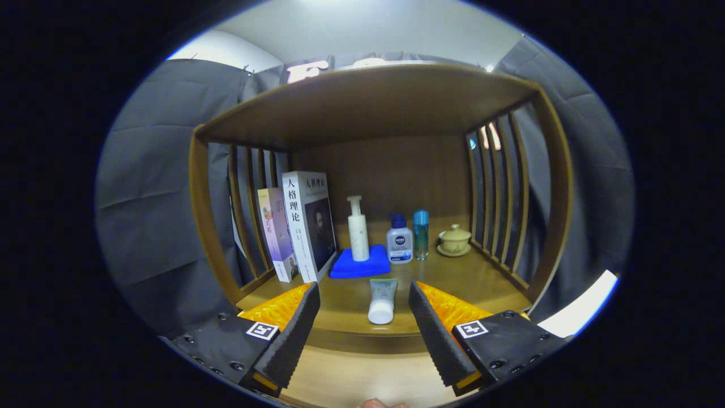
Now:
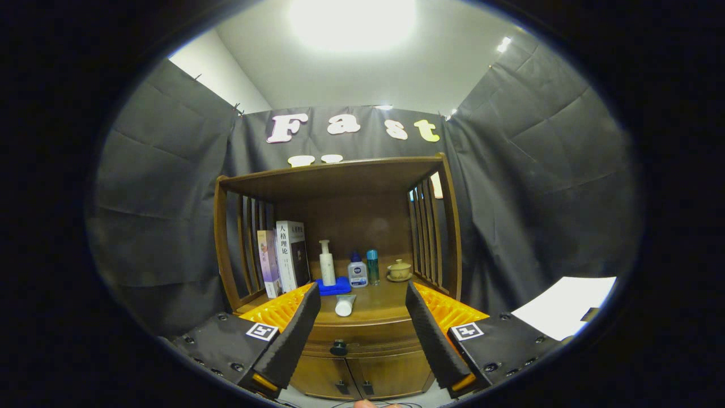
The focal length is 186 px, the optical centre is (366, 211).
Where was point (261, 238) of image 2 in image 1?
[264, 201]
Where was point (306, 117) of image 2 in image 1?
[326, 64]
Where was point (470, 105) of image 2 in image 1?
[514, 61]
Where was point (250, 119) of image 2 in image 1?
[261, 76]
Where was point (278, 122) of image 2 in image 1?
[293, 72]
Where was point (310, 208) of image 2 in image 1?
[335, 156]
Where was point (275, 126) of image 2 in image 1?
[290, 76]
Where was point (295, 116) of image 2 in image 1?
[313, 64]
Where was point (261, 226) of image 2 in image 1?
[269, 185]
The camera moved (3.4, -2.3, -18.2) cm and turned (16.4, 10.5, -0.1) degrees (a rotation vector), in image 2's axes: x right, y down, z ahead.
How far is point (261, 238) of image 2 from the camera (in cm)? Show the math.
Match in image 1: (264, 201)
Lens distortion: too large to triangulate
Depth: about 46.5 cm
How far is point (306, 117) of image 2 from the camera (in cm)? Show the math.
Match in image 1: (326, 64)
Lens distortion: too large to triangulate
Depth: about 128.0 cm
